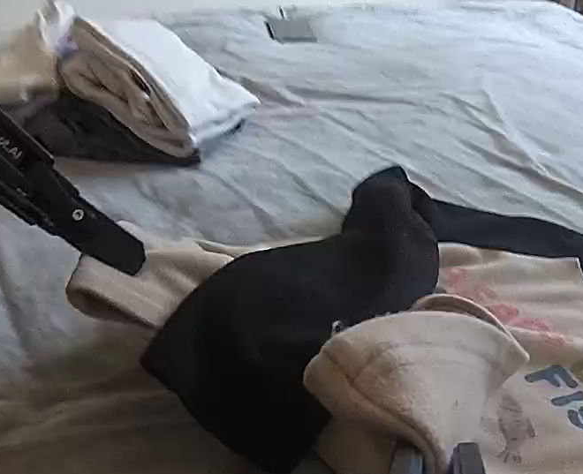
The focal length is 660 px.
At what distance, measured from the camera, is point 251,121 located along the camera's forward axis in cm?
71.8

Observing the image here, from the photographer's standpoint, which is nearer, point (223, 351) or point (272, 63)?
point (223, 351)

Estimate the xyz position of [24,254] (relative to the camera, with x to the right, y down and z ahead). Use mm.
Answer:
(-196, 9, 452)

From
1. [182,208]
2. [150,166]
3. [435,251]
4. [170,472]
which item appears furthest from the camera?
[150,166]

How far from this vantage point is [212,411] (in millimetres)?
289

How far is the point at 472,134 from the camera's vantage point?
0.730 metres

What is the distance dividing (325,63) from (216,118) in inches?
15.29

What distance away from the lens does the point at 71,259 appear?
0.449 m

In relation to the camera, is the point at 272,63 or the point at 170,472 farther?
the point at 272,63

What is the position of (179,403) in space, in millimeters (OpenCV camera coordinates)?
(-58, 82, 322)

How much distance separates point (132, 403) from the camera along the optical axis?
318mm

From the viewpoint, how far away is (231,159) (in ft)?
2.036

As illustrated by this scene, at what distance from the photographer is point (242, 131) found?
0.687 metres

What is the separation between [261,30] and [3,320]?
35.27 inches

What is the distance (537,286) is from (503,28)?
1.158 metres

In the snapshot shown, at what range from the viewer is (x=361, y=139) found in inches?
27.20

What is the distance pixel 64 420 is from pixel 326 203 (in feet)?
1.001

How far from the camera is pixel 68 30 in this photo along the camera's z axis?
59.1 cm

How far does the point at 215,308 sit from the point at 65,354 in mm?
106

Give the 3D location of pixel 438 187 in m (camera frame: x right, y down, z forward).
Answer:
(0.133, -0.046, 0.590)

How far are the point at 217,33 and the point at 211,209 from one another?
2.175 feet

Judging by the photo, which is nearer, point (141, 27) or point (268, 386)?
point (268, 386)

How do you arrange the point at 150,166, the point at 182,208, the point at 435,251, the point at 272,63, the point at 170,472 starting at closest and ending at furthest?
the point at 170,472 → the point at 435,251 → the point at 182,208 → the point at 150,166 → the point at 272,63
